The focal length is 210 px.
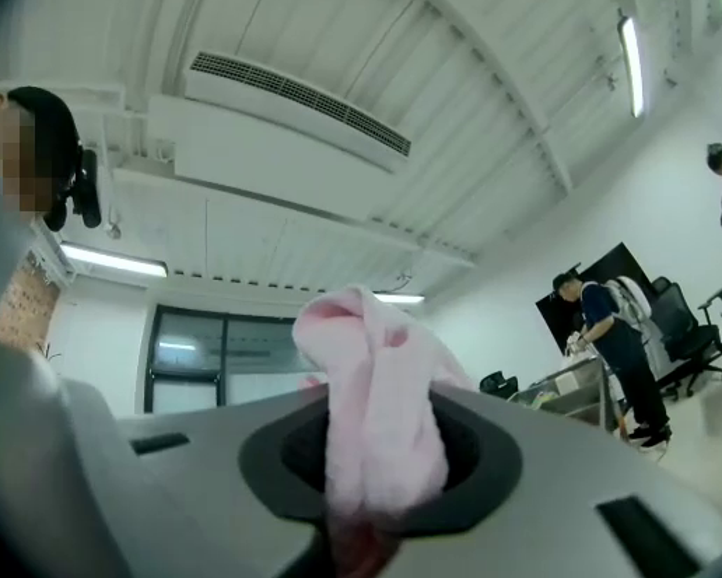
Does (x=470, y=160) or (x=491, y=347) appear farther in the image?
(x=491, y=347)

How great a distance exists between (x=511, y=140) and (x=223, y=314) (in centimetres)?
420.2

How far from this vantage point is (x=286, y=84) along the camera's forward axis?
31.35 inches

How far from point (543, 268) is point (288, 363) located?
153.28 inches

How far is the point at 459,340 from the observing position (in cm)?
331.7

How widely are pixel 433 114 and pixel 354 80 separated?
2.178 ft

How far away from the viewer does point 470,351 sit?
312.1 cm

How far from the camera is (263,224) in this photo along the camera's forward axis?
1.959 meters

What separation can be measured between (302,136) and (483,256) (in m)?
3.136

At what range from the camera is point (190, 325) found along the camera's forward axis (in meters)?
2.581

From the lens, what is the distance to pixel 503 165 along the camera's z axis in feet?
5.576

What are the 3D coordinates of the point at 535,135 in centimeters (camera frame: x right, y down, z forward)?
(172.6, -152.2, 135.9)

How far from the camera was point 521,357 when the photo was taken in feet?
8.119

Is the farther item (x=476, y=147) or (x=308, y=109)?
(x=476, y=147)

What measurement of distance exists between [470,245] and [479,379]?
7.064ft

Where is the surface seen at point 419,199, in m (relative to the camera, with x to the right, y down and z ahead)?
(0.601, -0.938, 2.026)

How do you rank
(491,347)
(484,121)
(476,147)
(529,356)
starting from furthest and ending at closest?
(491,347) > (529,356) > (476,147) > (484,121)

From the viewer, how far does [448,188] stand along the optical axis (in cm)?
194.6

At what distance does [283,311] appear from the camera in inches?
124.63

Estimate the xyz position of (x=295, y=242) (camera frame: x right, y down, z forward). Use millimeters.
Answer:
(-730, -503, 2284)

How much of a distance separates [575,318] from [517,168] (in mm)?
1793

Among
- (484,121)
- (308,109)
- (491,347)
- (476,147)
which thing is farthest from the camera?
(491,347)

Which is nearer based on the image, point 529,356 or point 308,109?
point 308,109
